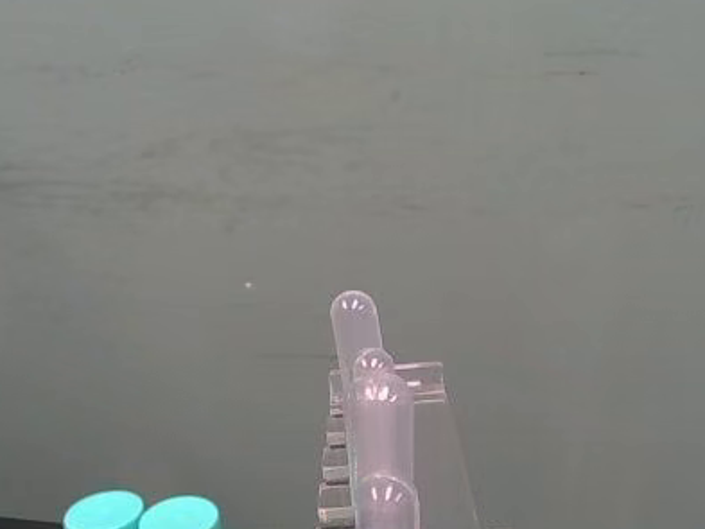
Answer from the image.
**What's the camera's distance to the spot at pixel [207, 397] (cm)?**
86.3 cm.

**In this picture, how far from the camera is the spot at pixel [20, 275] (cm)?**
86.2 cm.

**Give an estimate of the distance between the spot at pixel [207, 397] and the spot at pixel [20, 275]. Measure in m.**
0.269 m.

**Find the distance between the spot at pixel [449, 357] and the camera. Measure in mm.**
785 mm.

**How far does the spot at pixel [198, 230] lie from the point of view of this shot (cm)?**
79.8 cm.

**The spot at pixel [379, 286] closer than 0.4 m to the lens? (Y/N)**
N.

